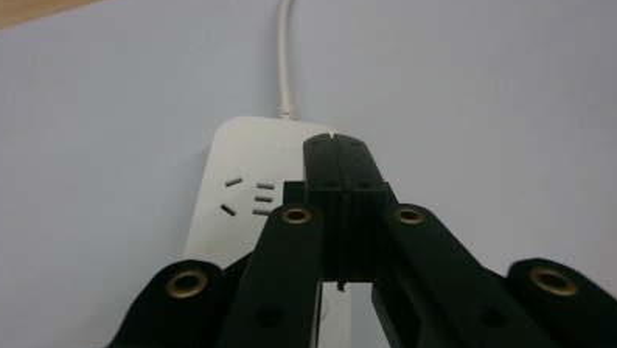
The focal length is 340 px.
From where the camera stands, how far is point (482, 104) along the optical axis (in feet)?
0.793

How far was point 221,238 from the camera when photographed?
139mm

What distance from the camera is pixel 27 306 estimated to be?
0.143 meters

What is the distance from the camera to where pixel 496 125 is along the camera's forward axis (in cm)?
23.2

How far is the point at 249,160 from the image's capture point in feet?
0.524

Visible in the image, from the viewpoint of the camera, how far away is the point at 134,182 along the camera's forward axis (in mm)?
178

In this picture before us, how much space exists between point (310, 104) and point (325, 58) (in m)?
0.049

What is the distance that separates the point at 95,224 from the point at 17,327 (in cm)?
5.0

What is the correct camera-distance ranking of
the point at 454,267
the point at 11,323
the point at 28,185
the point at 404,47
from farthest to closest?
the point at 404,47 → the point at 28,185 → the point at 11,323 → the point at 454,267

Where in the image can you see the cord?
(283, 55)

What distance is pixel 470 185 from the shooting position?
204 mm

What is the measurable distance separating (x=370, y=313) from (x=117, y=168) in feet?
0.498

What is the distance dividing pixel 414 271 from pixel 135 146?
0.177 m

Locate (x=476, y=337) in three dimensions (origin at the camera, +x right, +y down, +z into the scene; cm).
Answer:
(2.4, 2.4, 4.8)

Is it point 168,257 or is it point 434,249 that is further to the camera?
point 168,257

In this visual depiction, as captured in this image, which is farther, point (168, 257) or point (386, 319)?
point (168, 257)

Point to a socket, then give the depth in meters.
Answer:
[247,196], 0.150 meters

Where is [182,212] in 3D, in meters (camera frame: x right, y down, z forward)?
(-0.065, 0.020, 0.173)

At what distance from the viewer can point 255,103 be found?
0.715 feet
